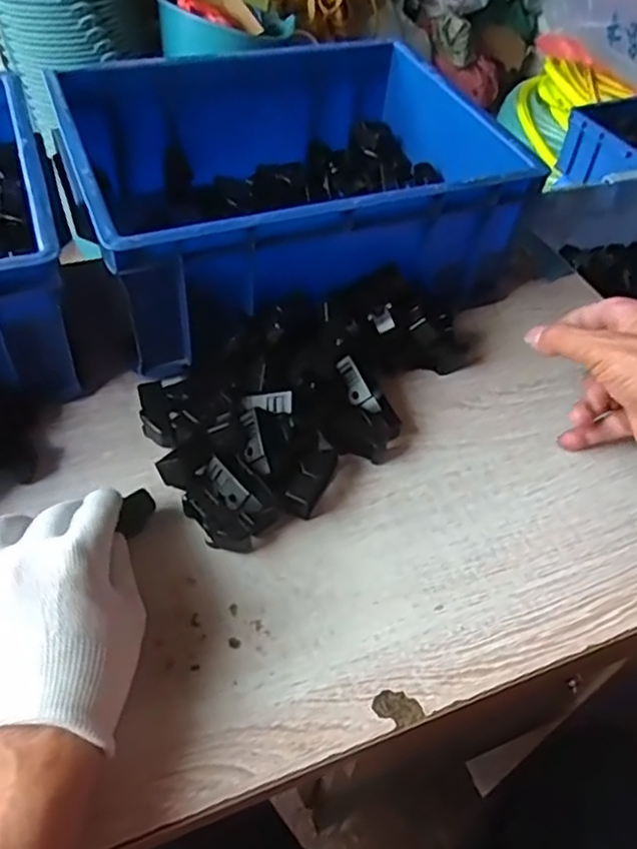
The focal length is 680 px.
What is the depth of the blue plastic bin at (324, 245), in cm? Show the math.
Opposite edges: (104, 261), (532, 153)
Real size: about 38.2 cm
Size in the image = sqrt((532 - 104)^2 + (261 - 153)^2) = 441 px
Depth = focal length * real size / size in the image = 680 * 38.2 / 441 = 58.9 cm
